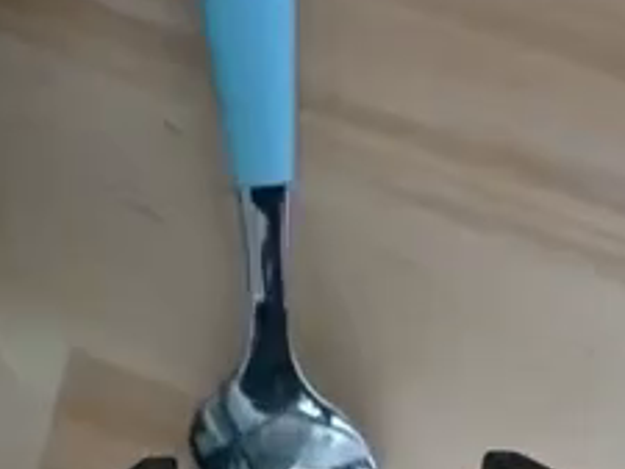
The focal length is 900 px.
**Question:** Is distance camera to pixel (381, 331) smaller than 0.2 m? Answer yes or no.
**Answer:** yes

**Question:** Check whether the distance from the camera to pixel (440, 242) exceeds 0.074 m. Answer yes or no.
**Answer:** yes

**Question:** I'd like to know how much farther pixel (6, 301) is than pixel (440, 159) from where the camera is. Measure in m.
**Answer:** around 0.020 m

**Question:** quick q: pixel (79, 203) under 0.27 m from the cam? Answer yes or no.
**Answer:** yes

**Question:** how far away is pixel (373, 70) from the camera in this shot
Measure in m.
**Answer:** around 0.113 m

